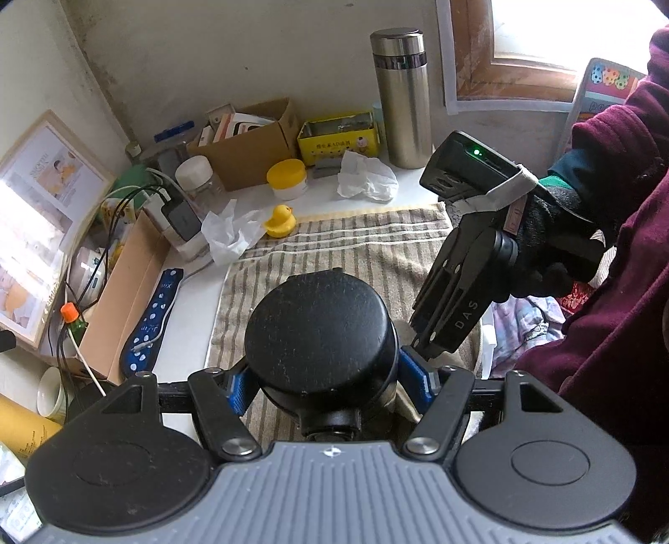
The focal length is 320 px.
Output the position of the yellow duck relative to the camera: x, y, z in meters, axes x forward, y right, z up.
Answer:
0.452, -0.074, 0.086
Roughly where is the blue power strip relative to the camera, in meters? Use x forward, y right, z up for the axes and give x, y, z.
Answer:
0.418, -0.268, -0.058
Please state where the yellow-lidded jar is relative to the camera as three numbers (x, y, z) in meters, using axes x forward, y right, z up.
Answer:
0.501, -0.072, 0.167
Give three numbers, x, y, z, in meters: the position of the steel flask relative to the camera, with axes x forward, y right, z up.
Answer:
0.409, 0.106, 0.275
